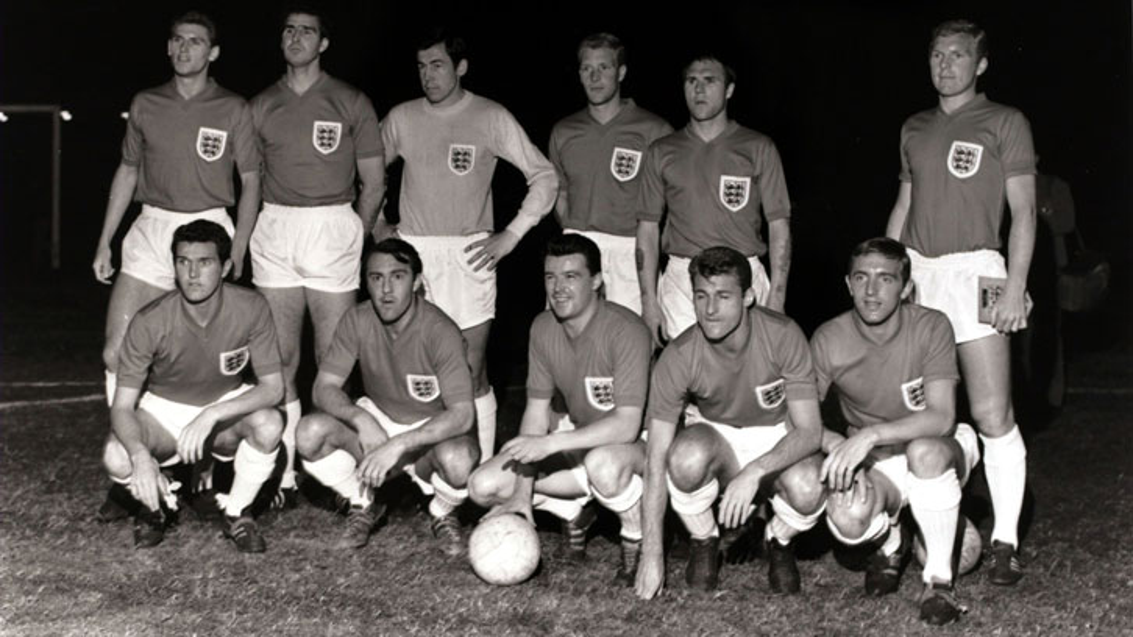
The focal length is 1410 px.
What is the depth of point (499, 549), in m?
4.445
